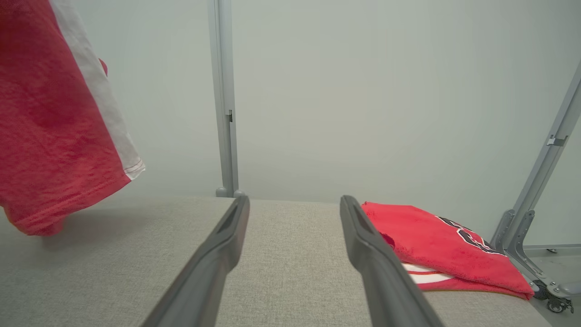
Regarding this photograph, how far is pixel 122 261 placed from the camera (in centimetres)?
26.8

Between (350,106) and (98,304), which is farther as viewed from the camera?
(350,106)

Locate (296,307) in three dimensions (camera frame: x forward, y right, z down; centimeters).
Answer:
(22.6, 0.7, 12.9)

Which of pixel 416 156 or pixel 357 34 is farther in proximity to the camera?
pixel 416 156

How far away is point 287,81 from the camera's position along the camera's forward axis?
2.105 ft

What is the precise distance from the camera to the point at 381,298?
0.062 metres

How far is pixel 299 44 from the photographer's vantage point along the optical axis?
1.982 ft

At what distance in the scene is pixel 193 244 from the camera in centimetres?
30.5

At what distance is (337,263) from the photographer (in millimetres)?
290

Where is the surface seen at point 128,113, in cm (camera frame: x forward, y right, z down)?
(69.5, -50.5, -21.4)

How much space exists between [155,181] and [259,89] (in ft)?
1.619

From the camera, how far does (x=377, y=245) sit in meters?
0.075

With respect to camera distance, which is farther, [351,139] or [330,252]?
[351,139]

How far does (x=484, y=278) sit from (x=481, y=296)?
2.2 cm

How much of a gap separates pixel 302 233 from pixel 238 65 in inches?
20.54

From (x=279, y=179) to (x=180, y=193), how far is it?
0.367 m

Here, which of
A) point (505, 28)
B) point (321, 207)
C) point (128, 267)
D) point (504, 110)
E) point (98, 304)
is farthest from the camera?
point (504, 110)

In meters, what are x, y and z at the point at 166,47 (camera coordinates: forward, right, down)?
(0.624, -0.346, -0.381)

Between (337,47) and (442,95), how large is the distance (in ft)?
1.110

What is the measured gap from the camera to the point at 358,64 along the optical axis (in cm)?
62.0

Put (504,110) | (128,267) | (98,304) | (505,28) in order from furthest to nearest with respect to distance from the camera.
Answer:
(504,110), (505,28), (128,267), (98,304)

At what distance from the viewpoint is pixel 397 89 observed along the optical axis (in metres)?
0.641

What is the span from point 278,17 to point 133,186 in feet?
2.396
